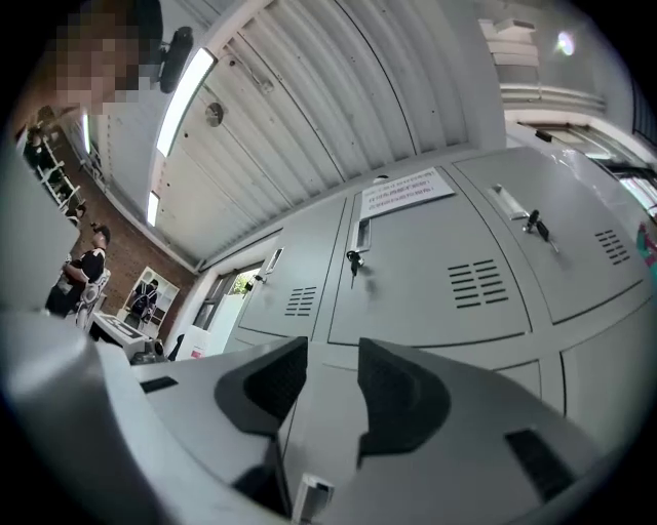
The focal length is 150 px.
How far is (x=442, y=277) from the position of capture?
7.09 inches

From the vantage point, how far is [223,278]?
3.25 metres

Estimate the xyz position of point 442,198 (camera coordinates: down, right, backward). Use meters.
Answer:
(-0.132, 0.221, -0.260)

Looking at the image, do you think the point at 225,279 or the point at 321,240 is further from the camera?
the point at 225,279

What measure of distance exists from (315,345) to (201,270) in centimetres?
491.9

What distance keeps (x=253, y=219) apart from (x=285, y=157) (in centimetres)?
113.0

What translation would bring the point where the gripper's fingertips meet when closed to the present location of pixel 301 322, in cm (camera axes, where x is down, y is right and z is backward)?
(5.1, -4.8, -15.5)

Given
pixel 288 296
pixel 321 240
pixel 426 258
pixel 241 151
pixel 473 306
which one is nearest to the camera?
pixel 473 306

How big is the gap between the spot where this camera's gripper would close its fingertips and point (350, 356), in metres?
0.11

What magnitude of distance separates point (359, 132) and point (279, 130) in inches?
28.67

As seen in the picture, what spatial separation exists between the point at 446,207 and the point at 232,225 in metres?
2.80

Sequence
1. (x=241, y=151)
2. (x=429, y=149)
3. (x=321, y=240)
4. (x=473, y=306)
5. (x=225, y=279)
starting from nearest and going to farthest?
(x=473, y=306)
(x=321, y=240)
(x=429, y=149)
(x=241, y=151)
(x=225, y=279)

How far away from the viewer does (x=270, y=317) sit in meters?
0.31

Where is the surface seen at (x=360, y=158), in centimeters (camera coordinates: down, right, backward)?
(-97.2, 25.9, -125.7)

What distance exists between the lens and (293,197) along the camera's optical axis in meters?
1.72

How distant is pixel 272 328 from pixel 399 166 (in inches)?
56.77

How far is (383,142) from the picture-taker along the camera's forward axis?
1097 millimetres

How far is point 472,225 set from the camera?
194 mm

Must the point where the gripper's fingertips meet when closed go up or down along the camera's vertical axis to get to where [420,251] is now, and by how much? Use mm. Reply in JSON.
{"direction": "up", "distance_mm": 72}

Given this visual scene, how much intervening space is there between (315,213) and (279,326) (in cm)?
38.0

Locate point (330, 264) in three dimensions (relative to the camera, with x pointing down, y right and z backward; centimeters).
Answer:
(0.1, -0.5, -31.9)

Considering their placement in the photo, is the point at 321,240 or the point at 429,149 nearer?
the point at 321,240

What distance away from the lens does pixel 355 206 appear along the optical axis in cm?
40.9

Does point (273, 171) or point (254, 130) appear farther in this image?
point (273, 171)

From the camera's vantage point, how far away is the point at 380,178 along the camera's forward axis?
0.48 m

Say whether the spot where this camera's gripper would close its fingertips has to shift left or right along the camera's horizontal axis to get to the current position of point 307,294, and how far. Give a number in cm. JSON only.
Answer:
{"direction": "left", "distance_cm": 4.2}

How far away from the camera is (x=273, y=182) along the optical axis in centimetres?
158.0
